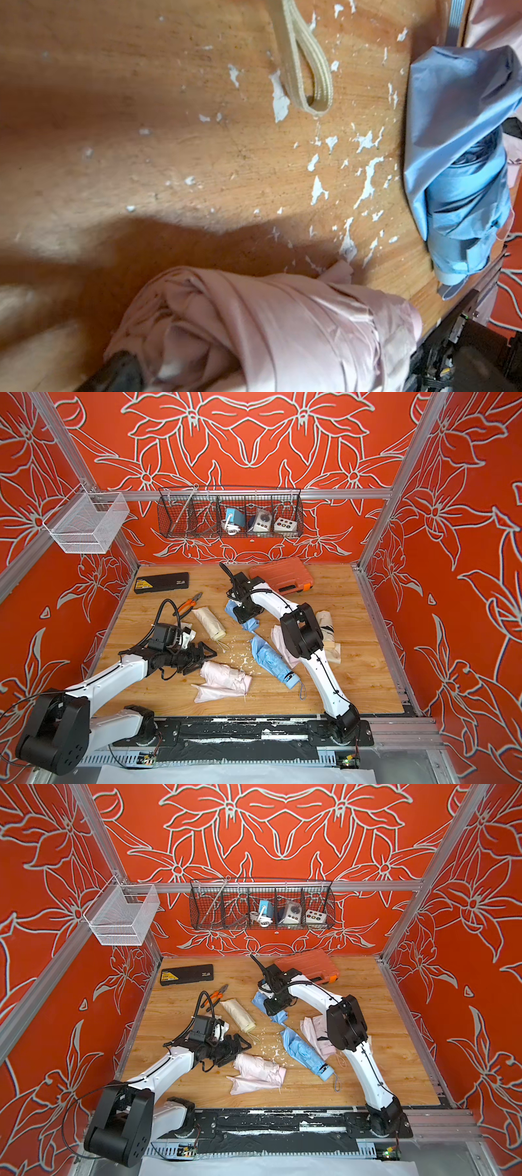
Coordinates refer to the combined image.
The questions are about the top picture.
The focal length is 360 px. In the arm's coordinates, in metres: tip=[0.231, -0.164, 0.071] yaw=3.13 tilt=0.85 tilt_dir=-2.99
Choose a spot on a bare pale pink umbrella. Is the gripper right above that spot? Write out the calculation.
Bare pale pink umbrella: at (255, 371)
Where the gripper would land: (253, 334)
Gap right in the picture ≈ -0.004 m
Gap up in the picture ≈ -0.005 m
Picture right, in the arm's axes = (cos(yaw), sin(yaw)) = (cos(3.13), sin(3.13)) = (-1.000, 0.012)
Picture up, in the arm's axes = (-sin(yaw), cos(yaw)) = (-0.012, -1.000)
Move = gap right × picture right + gap up × picture up = -0.004 × (-1.000, 0.012) + (-0.005) × (-0.012, -1.000) = (0.004, 0.005) m
Target = tip + move = (0.231, -0.164) + (0.004, 0.005) = (0.235, -0.159) m
Distance to move = √(0.004² + 0.005²) = 0.006 m
Lined up (within 0.02 m)? 0.006 < 0.02, so yes
